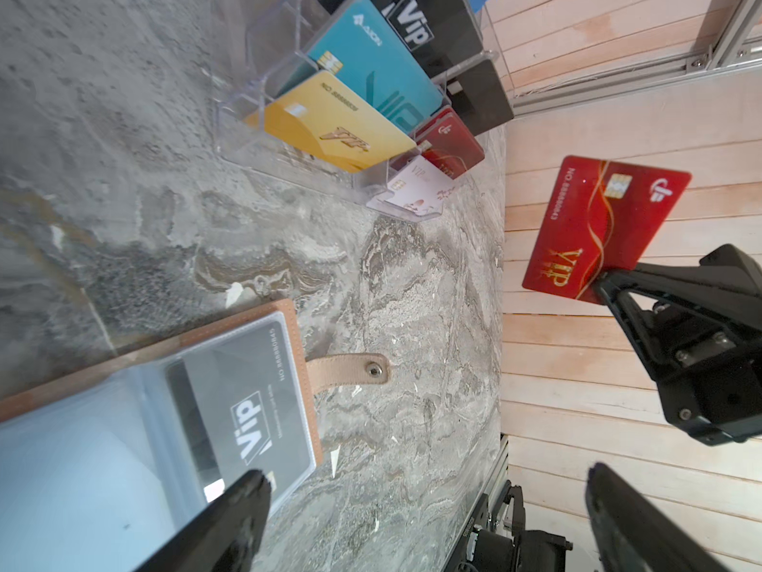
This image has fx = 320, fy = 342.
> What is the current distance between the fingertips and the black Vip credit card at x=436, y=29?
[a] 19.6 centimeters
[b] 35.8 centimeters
a
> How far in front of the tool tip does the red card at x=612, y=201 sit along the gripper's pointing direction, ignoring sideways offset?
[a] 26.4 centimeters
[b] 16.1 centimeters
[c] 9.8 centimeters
c
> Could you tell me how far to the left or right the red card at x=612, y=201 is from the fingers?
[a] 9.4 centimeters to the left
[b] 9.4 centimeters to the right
b
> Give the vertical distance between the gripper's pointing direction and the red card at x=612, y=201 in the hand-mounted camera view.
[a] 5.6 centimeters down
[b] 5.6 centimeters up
b
